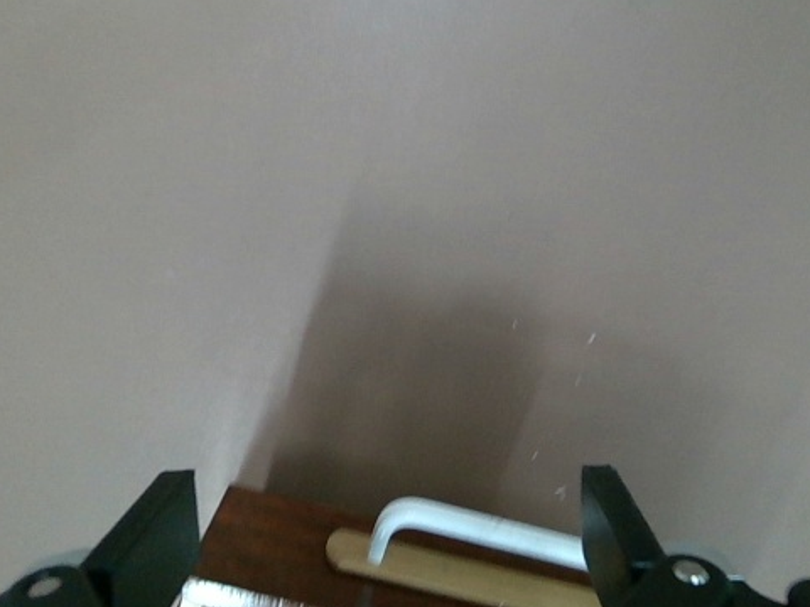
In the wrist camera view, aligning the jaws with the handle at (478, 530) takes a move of 1.3 inches to the right and 3.8 inches down.
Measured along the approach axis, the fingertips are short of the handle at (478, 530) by 5.5 inches.
